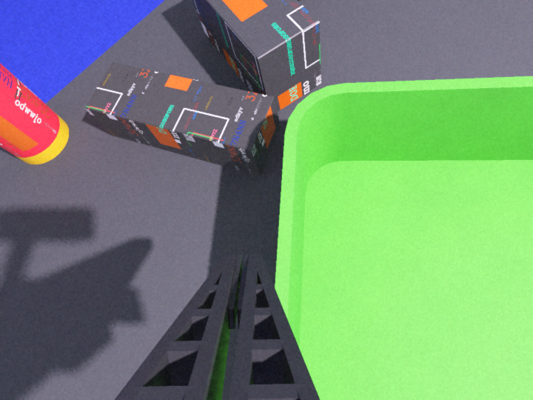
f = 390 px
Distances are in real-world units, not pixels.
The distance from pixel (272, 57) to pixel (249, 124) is 2.2 inches.
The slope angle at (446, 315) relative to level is 0°.
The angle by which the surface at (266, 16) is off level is 0°.
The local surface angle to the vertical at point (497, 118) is 0°.
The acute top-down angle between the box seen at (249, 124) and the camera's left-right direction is 20°.
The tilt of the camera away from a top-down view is 24°.
